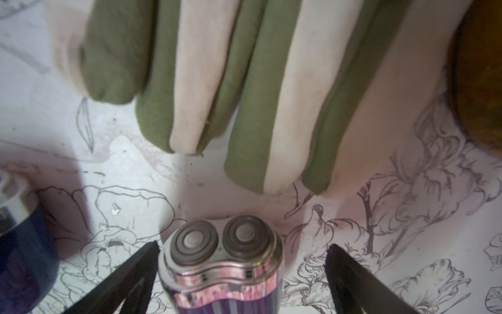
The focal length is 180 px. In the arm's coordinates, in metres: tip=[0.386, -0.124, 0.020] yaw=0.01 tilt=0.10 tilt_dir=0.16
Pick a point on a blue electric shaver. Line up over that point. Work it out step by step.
Blue electric shaver: pixel (221, 261)
Going straight down, the gripper lands at: (241, 237)
Offset right in the image ≈ -0.010 m
Offset up in the image ≈ 0.022 m (measured parallel to the ground, though from here the point appears below the landing spot)
Image right, in the arm's axes = (cos(yaw), sin(yaw)) = (cos(0.01), sin(0.01)) = (1.000, 0.010)
Image up, in the arm's axes = (-sin(yaw), cos(yaw)) = (-0.010, 1.000)
Move = offset right × image right + offset up × image up = -0.010 × (1.000, 0.010) + 0.022 × (-0.010, 1.000) = (-0.010, 0.022) m
New position = tip + move = (0.386, -0.124) + (-0.010, 0.022) = (0.376, -0.102) m
Distance to move = √((-0.010)² + 0.022²) = 0.024 m
Already lined up (within 0.02 m)? 0.024 ≥ 0.02, so no
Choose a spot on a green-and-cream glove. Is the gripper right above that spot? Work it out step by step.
Green-and-cream glove: pixel (189, 81)
Going straight down, the gripper lands at: (241, 237)
Offset right in the image ≈ -0.016 m
Offset up in the image ≈ 0.082 m
Image right, in the arm's axes = (cos(yaw), sin(yaw)) = (cos(0.01), sin(0.01)) = (1.000, 0.010)
Image up, in the arm's axes = (-sin(yaw), cos(yaw)) = (-0.010, 1.000)
Move = offset right × image right + offset up × image up = -0.016 × (1.000, 0.010) + 0.082 × (-0.010, 1.000) = (-0.017, 0.082) m
New position = tip + move = (0.386, -0.124) + (-0.017, 0.082) = (0.369, -0.042) m
Distance to move = √((-0.017)² + 0.082²) = 0.084 m
Lined up (within 0.02 m)? 0.084 ≥ 0.02, so no
